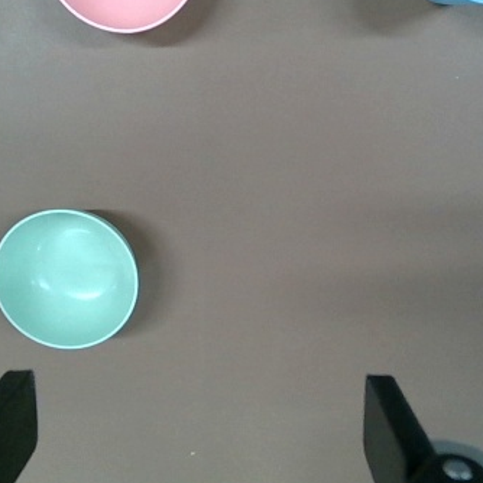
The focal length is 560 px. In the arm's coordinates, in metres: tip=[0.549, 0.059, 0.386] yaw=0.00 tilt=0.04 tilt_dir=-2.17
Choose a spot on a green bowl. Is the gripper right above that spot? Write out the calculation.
Green bowl: pixel (62, 268)
Going straight down, the gripper lands at: (236, 183)
Gap right in the picture ≈ -0.178 m
Gap up in the picture ≈ -0.085 m
Picture right, in the arm's axes = (cos(yaw), sin(yaw)) = (cos(0.00), sin(0.00)) = (1.000, 0.000)
Picture up, in the arm's axes = (-sin(yaw), cos(yaw)) = (0.000, 1.000)
Move = gap right × picture right + gap up × picture up = -0.178 × (1.000, 0.000) + (-0.085) × (0.000, 1.000) = (-0.178, -0.085) m
New position = tip + move = (0.549, 0.059) + (-0.178, -0.085) = (0.371, -0.026) m
Distance to move = √((-0.178)² + (-0.085)²) = 0.197 m
Lined up (within 0.02 m)? 0.197 ≥ 0.02, so no
